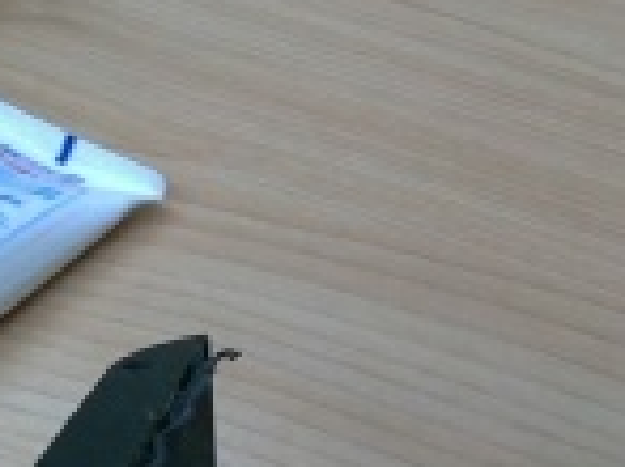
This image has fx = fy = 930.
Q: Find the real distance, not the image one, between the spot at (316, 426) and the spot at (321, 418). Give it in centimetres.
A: My estimate is 0.2 centimetres.
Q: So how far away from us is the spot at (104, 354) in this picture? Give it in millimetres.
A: Looks like 200 millimetres.
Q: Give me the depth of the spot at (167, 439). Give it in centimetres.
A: About 8.1 centimetres.
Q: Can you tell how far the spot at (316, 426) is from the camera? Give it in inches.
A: I'd estimate 7.3 inches.
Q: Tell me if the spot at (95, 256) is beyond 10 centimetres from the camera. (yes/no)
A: yes
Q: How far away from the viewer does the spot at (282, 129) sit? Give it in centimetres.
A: Maybe 25.0 centimetres.
